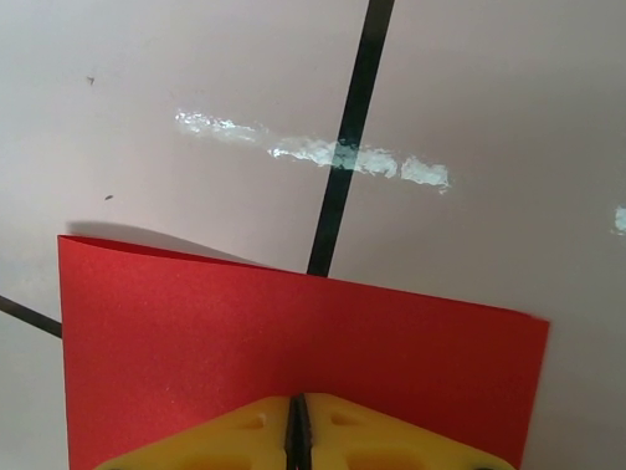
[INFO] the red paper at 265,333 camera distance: 92 mm.
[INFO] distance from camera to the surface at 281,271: 90 mm.
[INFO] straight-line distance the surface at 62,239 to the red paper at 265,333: 51 mm.
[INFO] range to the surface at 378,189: 82 mm.
